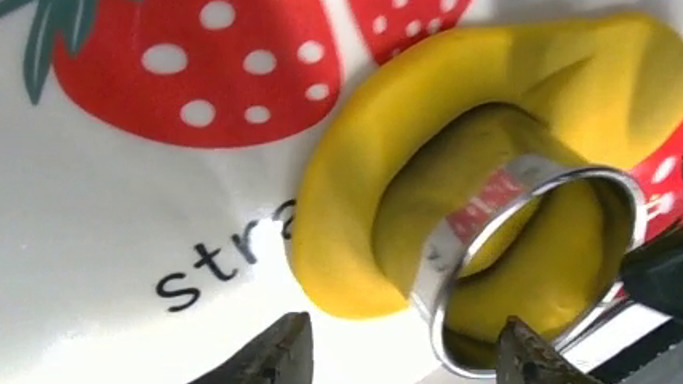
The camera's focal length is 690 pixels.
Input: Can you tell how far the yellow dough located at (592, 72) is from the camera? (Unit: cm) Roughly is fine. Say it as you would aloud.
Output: Seventeen centimetres
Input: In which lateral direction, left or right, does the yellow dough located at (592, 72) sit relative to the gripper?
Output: Right
